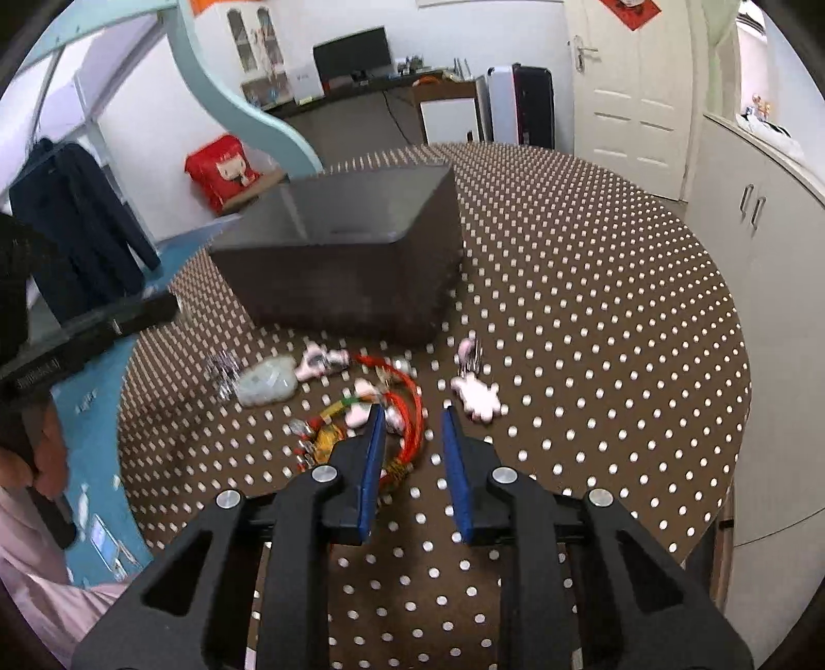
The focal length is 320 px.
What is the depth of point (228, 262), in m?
0.181
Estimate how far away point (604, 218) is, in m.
0.245
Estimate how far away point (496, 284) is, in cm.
21.1
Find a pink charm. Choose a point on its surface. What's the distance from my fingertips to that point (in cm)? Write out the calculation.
Where the fingertips would meet: pixel (414, 424), depth ≈ 12.9 cm
Pink charm: pixel (479, 399), depth ≈ 15.0 cm
Forward = object depth - fingertip depth = 15.0 - 12.9 = 2.1 cm
Right of the fingertips ≈ 3.2 cm
Down from the fingertips ≈ -0.6 cm
Distance = sqrt(forward^2 + right^2 + down^2) = sqrt(2.1^2 + 3.2^2 + (-0.6)^2) = 3.9 cm
